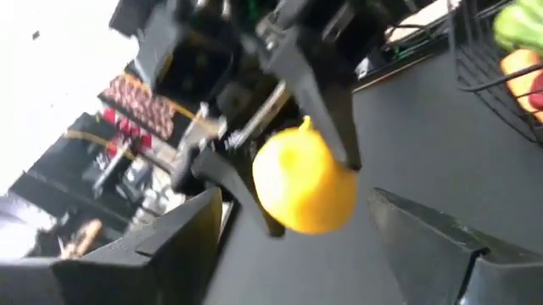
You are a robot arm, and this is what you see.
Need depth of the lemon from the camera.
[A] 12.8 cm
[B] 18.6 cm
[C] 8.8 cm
A
